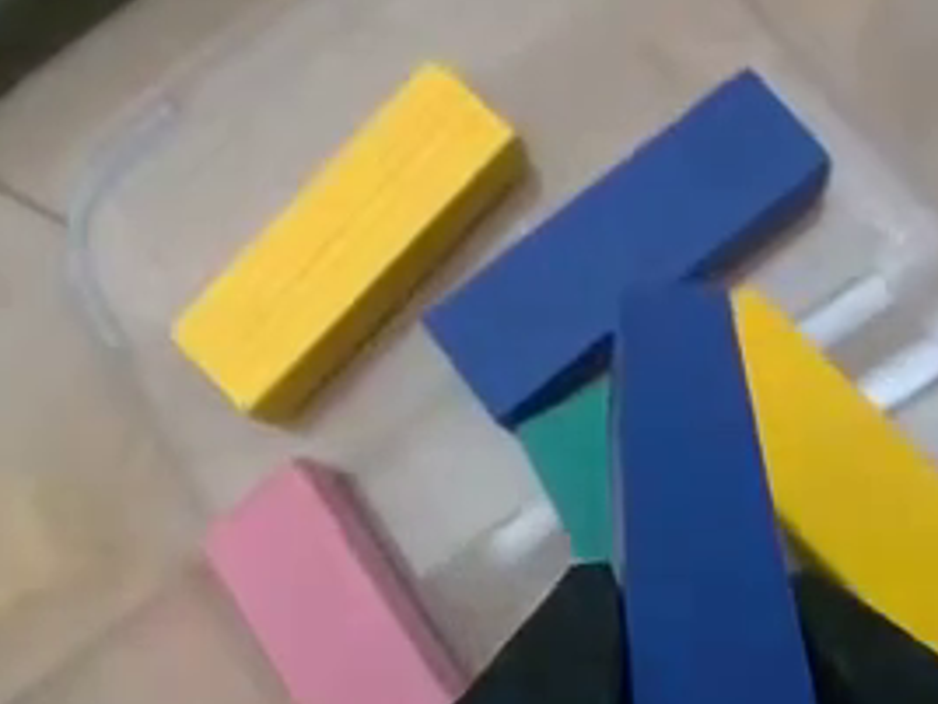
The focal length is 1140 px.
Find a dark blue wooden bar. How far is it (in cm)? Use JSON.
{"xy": [705, 625], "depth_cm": 8.8}
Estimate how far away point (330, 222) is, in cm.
21.1
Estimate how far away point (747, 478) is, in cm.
10.5
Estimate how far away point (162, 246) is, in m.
0.234
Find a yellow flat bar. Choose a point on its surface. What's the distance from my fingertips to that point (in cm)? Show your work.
Where the fingertips would meet: pixel (691, 639), depth: about 11.0 cm
Yellow flat bar: pixel (348, 236), depth: about 21.0 cm
Forward = object depth - fingertip depth = 21.0 - 11.0 = 10.0 cm
Right of the fingertips: about -5.4 cm
Down from the fingertips: about -5.7 cm
Total distance = sqrt(forward^2 + right^2 + down^2) = sqrt(10.0^2 + (-5.4)^2 + (-5.7)^2) = 12.7 cm
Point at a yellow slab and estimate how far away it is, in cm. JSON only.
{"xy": [894, 516], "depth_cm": 18.7}
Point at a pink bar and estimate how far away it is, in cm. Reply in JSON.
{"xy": [334, 614], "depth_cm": 20.3}
